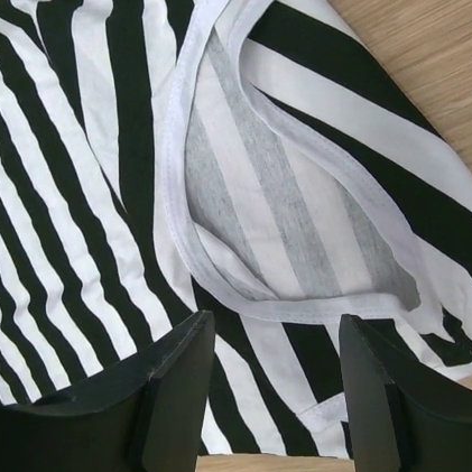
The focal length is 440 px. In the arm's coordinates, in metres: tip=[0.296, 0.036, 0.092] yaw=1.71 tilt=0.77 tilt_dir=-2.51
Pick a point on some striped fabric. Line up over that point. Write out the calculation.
Striped fabric: at (139, 163)
Where the gripper would land: (343, 274)
Offset right in the picture ≈ -0.110 m
Offset up in the picture ≈ 0.054 m
Picture right, in the arm's axes = (cos(yaw), sin(yaw)) = (cos(1.71), sin(1.71)) = (-0.139, 0.990)
Picture up, in the arm's axes = (-sin(yaw), cos(yaw)) = (-0.990, -0.139)
Move = offset right * picture right + offset up * picture up = -0.110 * (-0.139, 0.990) + 0.054 * (-0.990, -0.139) = (-0.038, -0.116) m
Target = tip + move = (0.296, 0.036) + (-0.038, -0.116) = (0.258, -0.080) m
Distance to move = sqrt((-0.038)^2 + (-0.116)^2) = 0.122 m
Lined up before moving (within 0.02 m)? 0.122 >= 0.02, so no
